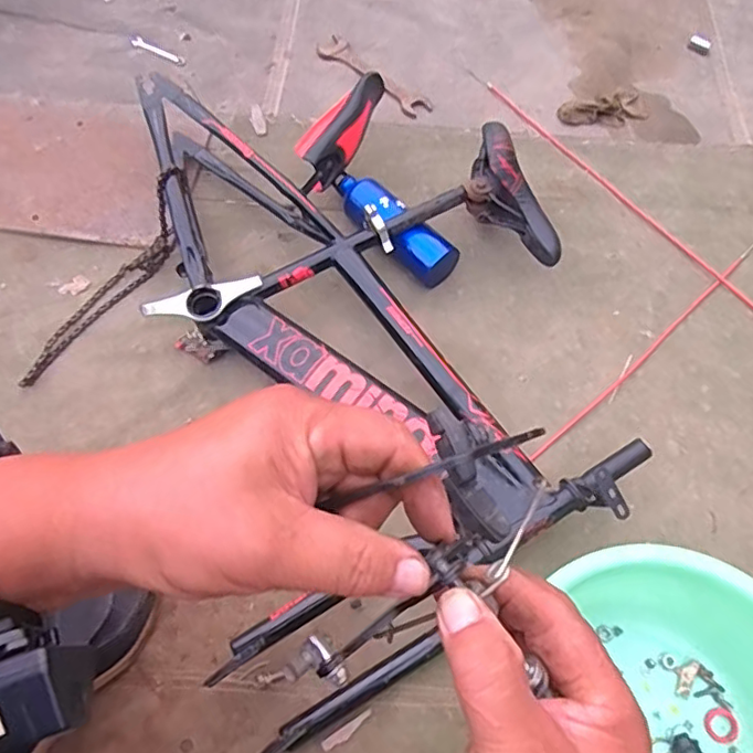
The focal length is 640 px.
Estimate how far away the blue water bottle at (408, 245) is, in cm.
94.7
